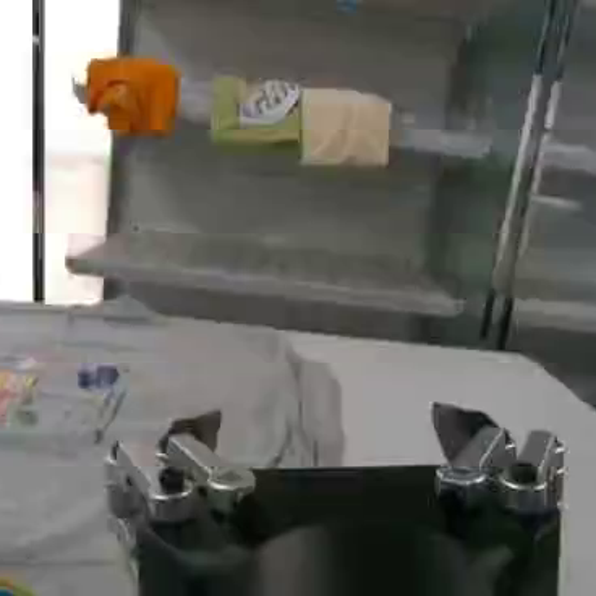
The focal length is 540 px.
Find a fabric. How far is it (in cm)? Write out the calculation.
Location: (133, 83)
Edge pixels: (87, 93), (176, 98)
Apparent span = √((176 - 87)² + (98 - 93)²) = 89 px
Physical span ≈ 18.4 cm
Depth = focal length × physical span / apparent span = 540 × 18.4 / 89 = 111.6 cm
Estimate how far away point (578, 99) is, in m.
1.52
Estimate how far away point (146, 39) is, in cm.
145.0
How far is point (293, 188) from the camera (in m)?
1.54
